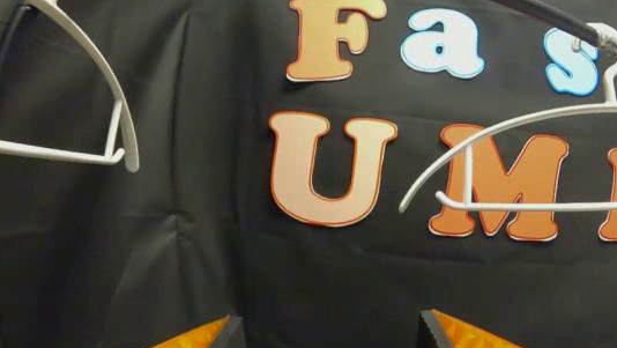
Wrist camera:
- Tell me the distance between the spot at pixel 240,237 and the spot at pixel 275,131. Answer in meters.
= 0.366
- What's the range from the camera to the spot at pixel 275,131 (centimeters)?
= 102.0
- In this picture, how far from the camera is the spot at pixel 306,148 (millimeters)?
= 994
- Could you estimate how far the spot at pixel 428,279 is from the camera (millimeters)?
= 899
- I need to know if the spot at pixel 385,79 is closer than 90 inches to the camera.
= Yes
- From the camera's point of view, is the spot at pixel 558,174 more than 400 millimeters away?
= Yes
